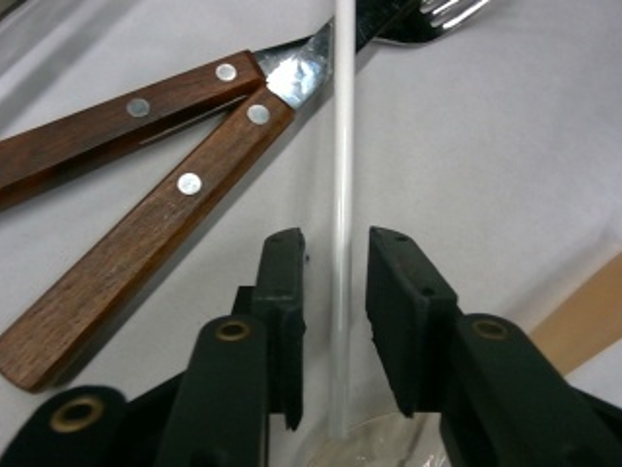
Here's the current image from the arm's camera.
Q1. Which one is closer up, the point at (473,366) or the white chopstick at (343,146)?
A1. the point at (473,366)

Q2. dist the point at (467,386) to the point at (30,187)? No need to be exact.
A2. 11 cm

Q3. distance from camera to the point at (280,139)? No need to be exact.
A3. 13 cm

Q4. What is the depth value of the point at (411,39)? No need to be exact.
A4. 14 cm

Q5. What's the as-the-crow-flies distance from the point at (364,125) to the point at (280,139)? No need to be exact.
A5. 3 cm

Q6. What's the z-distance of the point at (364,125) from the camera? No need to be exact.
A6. 13 cm

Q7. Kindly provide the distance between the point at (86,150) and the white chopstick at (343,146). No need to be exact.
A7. 7 cm

